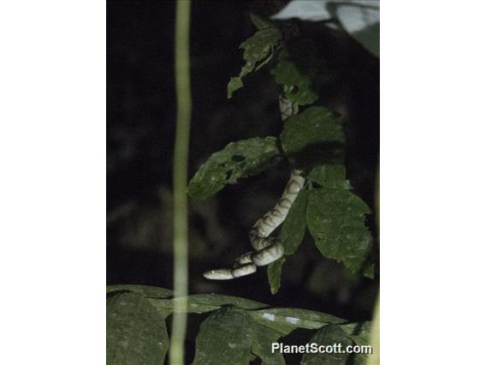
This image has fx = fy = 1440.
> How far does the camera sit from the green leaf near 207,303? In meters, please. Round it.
1.5
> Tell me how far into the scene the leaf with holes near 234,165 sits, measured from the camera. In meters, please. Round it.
1.5
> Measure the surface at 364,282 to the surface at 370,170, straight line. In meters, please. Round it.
0.1
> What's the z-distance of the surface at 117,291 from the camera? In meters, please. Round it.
1.5
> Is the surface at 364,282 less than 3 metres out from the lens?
Yep.
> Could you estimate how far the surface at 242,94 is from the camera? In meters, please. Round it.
1.5
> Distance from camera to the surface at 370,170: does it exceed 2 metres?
Nope.
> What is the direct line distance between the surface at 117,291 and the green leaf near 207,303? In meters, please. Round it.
0.1
